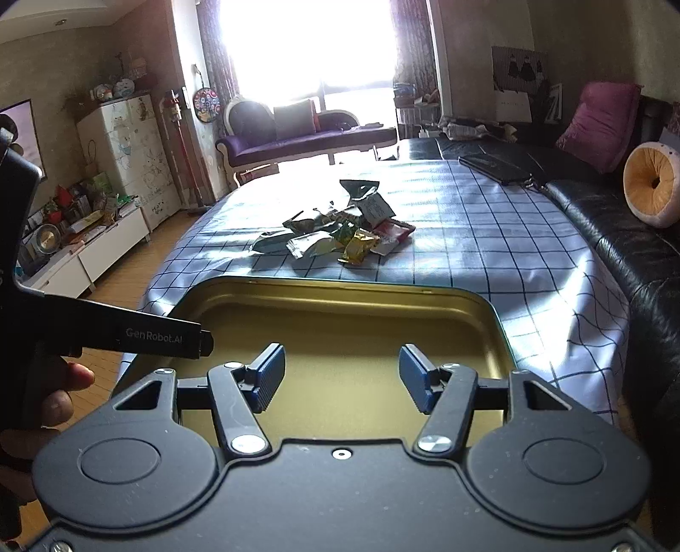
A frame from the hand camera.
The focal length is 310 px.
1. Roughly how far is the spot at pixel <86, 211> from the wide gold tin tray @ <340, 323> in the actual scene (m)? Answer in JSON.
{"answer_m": 2.70}
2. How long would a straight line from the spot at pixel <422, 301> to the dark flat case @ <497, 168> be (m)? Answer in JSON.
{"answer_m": 0.41}
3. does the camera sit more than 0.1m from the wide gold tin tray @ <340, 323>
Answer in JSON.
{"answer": true}
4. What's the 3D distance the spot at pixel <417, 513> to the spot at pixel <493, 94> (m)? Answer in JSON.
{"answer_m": 2.58}
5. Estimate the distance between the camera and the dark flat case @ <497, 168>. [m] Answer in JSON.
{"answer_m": 0.55}
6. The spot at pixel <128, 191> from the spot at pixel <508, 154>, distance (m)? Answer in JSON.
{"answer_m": 2.80}
